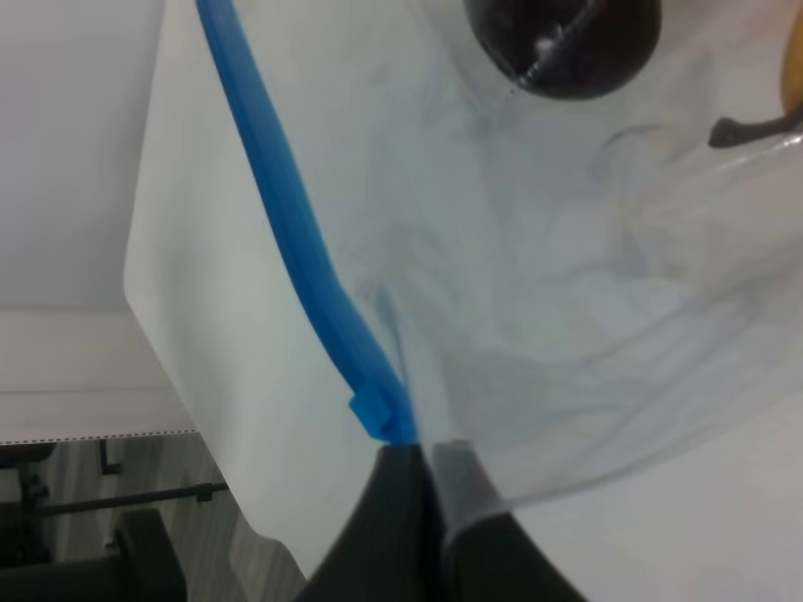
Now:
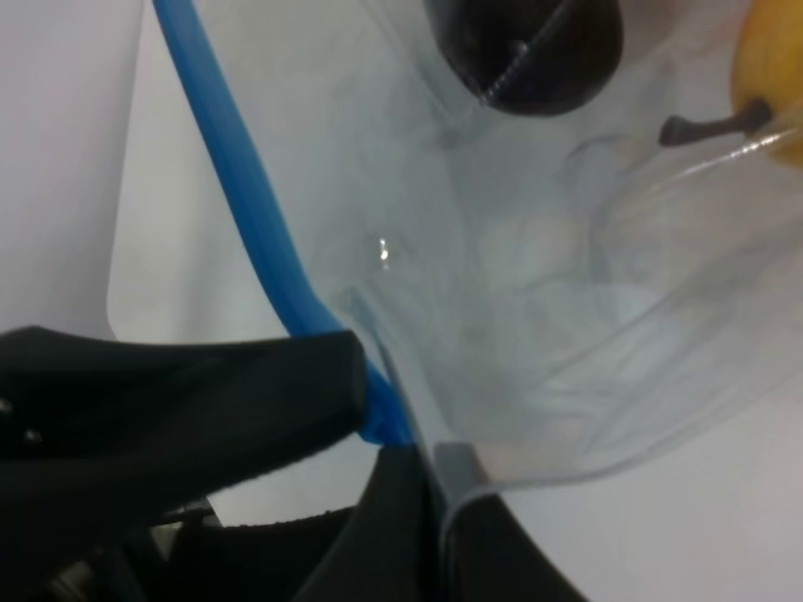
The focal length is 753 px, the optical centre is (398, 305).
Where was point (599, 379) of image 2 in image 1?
[625, 366]
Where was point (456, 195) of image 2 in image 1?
[483, 175]
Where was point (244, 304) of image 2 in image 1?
[263, 280]
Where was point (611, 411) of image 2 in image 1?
[637, 399]
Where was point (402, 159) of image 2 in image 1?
[429, 139]
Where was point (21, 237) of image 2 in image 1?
[42, 208]
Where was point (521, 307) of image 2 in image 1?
[547, 291]
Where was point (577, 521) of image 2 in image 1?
[597, 507]
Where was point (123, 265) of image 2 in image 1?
[142, 238]
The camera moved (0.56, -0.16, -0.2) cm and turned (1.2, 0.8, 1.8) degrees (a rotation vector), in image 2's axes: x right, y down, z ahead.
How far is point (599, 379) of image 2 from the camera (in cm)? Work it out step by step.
Same point in image 1: (625, 366)
Lens distortion: small
Corrected for the turn = (625, 366) rotated by (-1.2, -0.8, -1.8) degrees = (616, 375)
Shift in x = 616 - 599 = 17 px
Pixels from centre = 616 - 398 = 218 px
Depth = (focal length × move right - pixels from centre × move ahead) / shift = (753 × 0.56 - 218 × (-0.2)) / 17 = (421.68 - (-43.6)) / 17 = 465.28 / 17 = 27.4 cm
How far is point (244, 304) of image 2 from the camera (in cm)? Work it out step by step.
Same point in image 1: (263, 280)
Lens distortion: small
Corrected for the turn = (263, 280) rotated by (-1.2, -0.8, -1.8) degrees = (252, 300)
Shift in x = 252 - 244 = 8 px, too small to triangulate
Depth ≈ 51.6 cm
